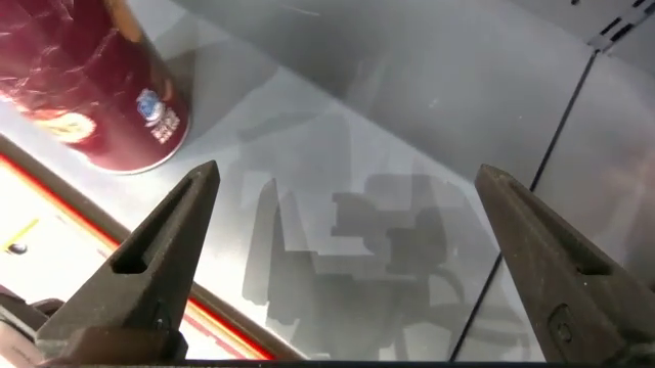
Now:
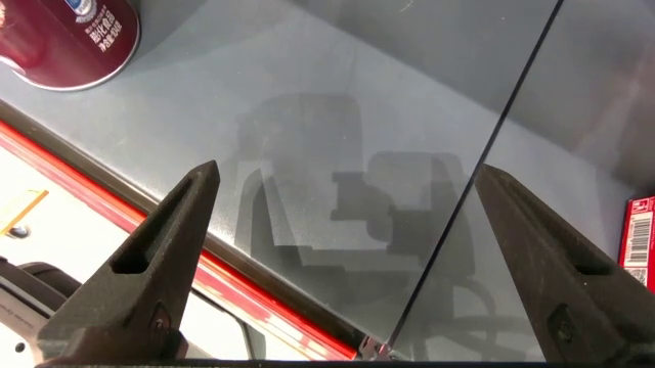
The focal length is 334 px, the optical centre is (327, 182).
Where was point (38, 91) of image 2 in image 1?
[97, 174]
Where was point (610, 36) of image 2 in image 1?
[616, 137]
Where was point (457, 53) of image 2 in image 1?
[479, 149]
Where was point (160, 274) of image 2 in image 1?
on the gripper
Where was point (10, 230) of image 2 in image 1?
[9, 246]
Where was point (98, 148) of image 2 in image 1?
hidden
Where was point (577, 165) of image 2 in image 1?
hidden
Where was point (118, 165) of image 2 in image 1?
hidden
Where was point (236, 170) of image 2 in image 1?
[276, 256]
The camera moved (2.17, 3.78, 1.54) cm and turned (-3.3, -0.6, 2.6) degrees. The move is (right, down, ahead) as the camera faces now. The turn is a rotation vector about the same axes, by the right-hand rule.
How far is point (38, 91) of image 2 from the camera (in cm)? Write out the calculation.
Same point in image 1: (97, 174)
Lens distortion: small
With the camera's turn undone = (97, 174) rotated by (3.3, 0.6, -2.6) degrees = (101, 165)
Parallax in y = 165 - 91 = 74 px
Pixels from centre = 165 - 182 = -17 px
Depth = (focal length * move down - pixels from centre * move ahead) / parallax = (334 * 3.78 - (-17) * 1.54) / 74 = (1262.52 - (-26.18)) / 74 = 1288.7 / 74 = 17.4 cm
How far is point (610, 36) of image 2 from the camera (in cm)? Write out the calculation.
Same point in image 1: (616, 137)
Lens distortion: small
With the camera's turn undone = (616, 137) rotated by (3.3, 0.6, -2.6) degrees = (622, 103)
Parallax in y = 103 - 36 = 67 px
Pixels from centre = 103 - 182 = -79 px
Depth = (focal length * move down - pixels from centre * move ahead) / parallax = (334 * 3.78 - (-79) * 1.54) / 67 = (1262.52 - (-121.66)) / 67 = 1384.18 / 67 = 20.7 cm
